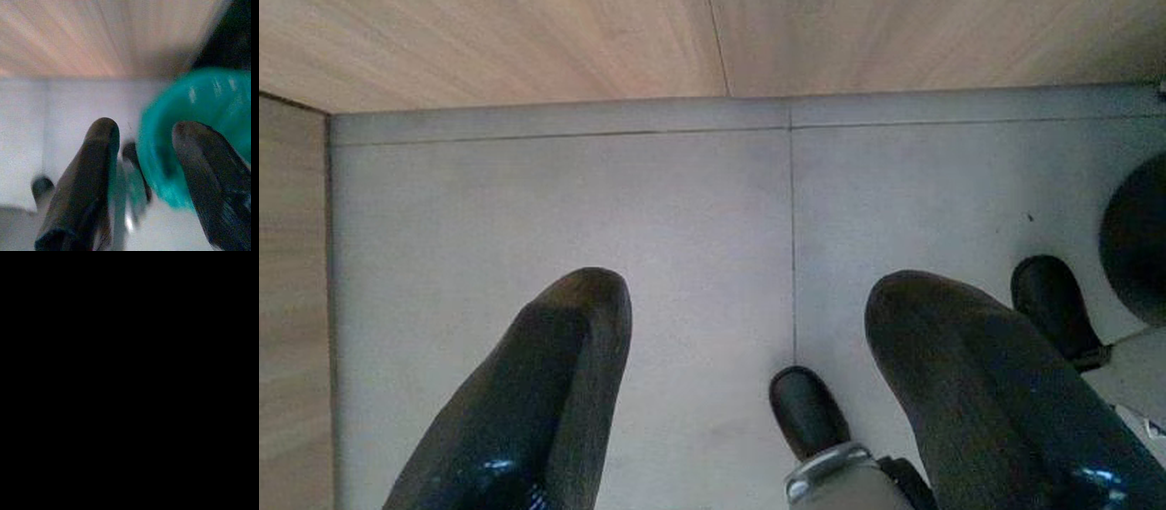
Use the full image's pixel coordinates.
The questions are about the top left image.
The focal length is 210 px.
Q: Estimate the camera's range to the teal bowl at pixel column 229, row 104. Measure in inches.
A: 14.9 in
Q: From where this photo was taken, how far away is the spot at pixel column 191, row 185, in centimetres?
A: 8.4 cm
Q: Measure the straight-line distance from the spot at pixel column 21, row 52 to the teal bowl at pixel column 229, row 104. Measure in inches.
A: 18.2 in
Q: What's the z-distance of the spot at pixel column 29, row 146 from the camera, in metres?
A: 0.674 m
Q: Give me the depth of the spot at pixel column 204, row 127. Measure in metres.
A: 0.082 m
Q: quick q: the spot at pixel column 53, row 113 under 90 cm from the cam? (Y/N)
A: Y
